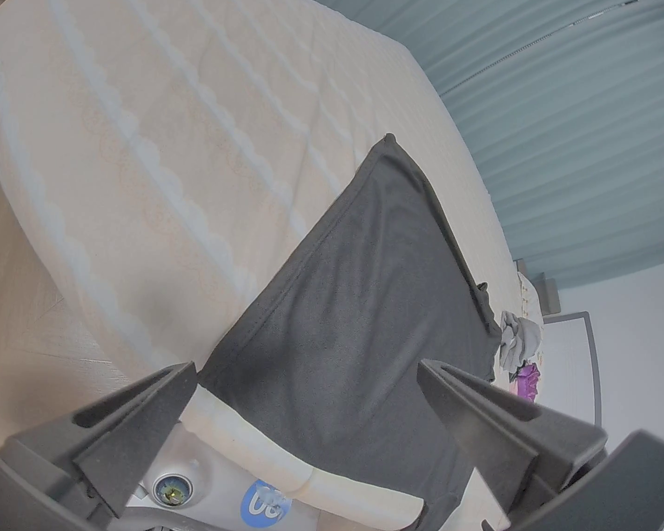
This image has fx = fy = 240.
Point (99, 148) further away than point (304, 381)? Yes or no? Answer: no
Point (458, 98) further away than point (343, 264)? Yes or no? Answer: yes
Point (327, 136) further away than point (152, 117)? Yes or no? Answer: yes
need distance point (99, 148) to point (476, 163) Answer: 1761 mm
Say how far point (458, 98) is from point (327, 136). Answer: 1455 mm
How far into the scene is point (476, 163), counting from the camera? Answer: 1361 mm
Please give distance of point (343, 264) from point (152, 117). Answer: 205 mm
